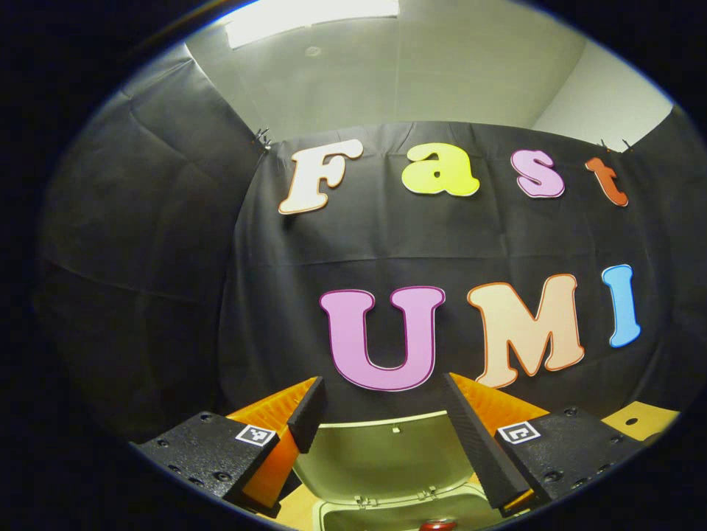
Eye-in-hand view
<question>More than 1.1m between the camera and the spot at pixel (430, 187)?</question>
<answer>no</answer>
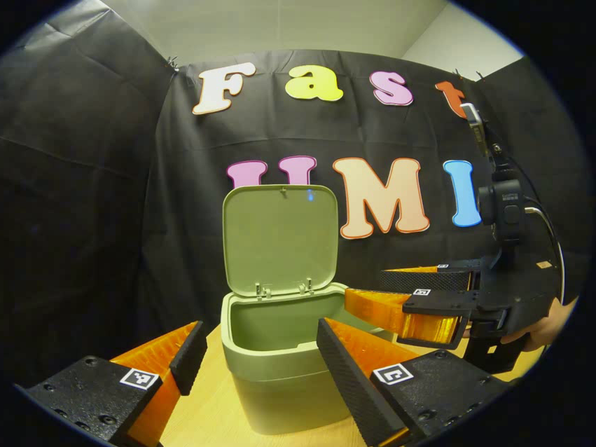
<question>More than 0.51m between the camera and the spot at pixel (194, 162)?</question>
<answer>yes</answer>
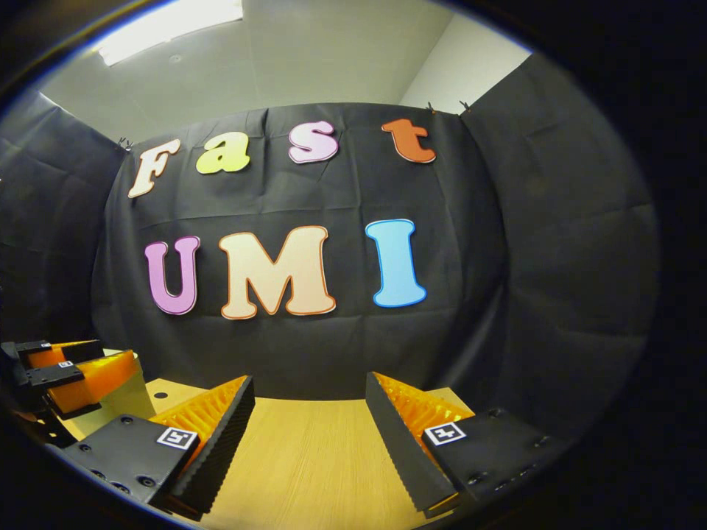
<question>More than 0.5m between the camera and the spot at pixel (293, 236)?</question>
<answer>yes</answer>
